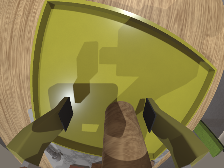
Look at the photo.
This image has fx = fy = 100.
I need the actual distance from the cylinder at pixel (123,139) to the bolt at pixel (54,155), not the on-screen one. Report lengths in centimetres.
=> 19.2cm
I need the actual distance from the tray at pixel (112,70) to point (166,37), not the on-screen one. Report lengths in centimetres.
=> 6.8cm
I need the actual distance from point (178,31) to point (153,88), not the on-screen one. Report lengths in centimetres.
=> 7.5cm
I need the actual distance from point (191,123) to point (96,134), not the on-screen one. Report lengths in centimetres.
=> 17.2cm
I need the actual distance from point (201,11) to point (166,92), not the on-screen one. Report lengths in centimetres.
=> 12.8cm
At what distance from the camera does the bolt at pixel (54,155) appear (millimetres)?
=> 156mm
